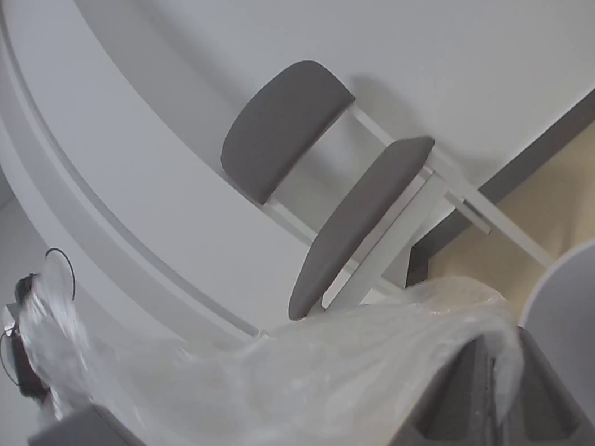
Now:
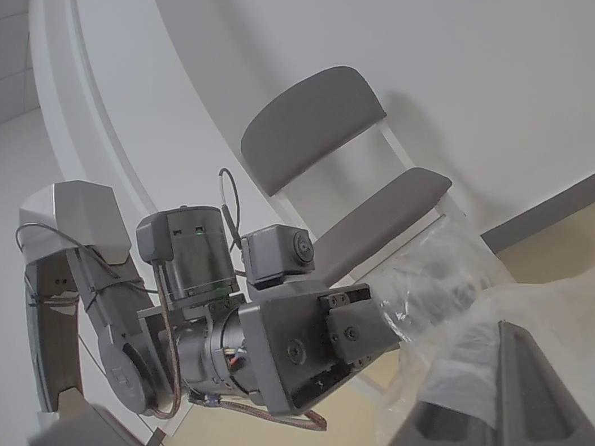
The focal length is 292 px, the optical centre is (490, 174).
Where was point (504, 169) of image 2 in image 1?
[479, 126]
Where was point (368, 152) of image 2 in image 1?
[345, 138]
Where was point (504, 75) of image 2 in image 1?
[461, 36]
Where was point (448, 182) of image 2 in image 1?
[430, 142]
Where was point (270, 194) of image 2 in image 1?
[261, 203]
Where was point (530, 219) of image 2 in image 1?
[514, 169]
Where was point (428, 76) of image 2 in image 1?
[387, 53]
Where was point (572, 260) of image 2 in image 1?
[562, 197]
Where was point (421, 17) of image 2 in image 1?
out of view
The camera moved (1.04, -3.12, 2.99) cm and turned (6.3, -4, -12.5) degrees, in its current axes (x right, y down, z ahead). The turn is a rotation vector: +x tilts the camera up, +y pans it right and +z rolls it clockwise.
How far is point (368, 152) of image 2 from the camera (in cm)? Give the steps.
Match in image 1: (345, 138)
Lens distortion: too large to triangulate
Estimated depth ~ 89.4 cm
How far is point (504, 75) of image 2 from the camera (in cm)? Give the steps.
Match in image 1: (461, 36)
Lens distortion: too large to triangulate
Estimated depth ~ 80.6 cm
